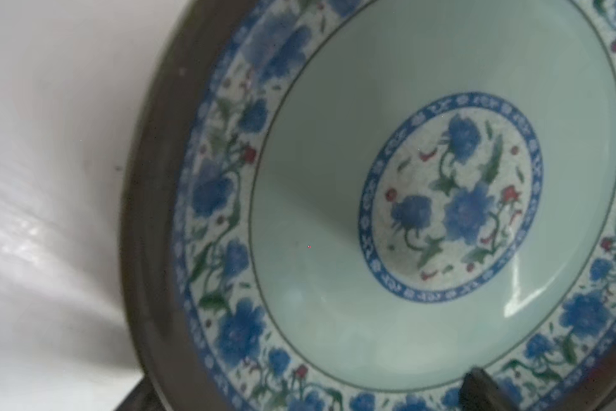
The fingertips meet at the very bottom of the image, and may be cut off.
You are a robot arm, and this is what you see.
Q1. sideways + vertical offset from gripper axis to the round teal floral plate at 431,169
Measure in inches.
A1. right by 1.2 in, up by 1.4 in

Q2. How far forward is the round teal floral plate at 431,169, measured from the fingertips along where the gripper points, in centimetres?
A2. 3.1 cm

